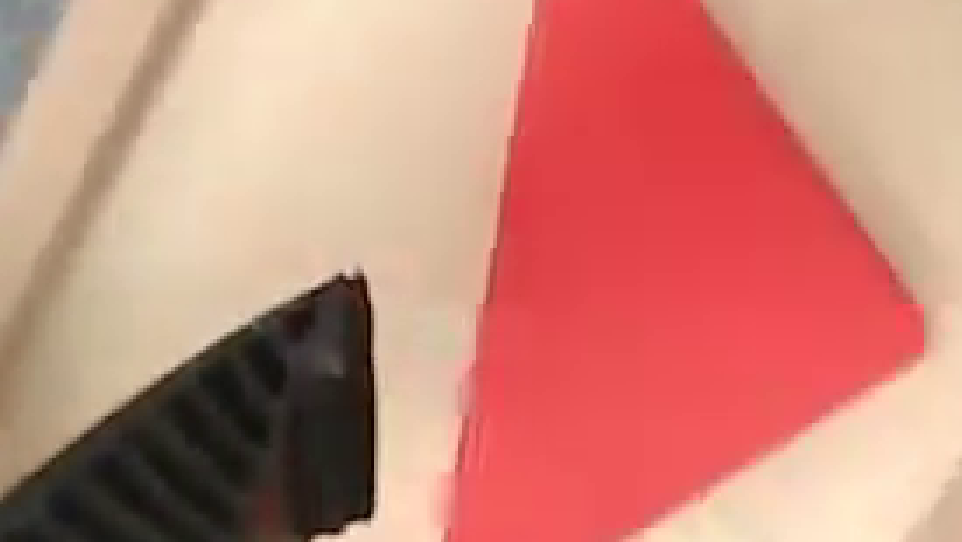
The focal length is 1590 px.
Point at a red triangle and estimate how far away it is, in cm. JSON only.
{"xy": [690, 305], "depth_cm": 18.0}
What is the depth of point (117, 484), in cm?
10.2
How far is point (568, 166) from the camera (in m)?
0.18
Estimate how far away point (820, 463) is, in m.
0.18
